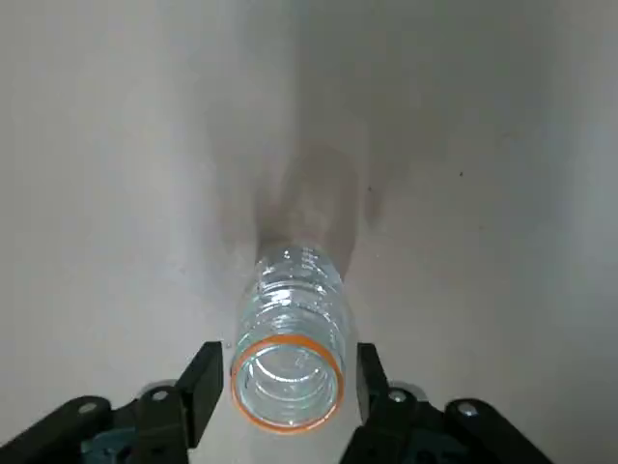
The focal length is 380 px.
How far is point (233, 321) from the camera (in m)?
0.24
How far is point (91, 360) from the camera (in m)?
0.24
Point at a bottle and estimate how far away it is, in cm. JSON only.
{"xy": [288, 364], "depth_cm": 15.3}
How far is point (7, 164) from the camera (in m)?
0.21
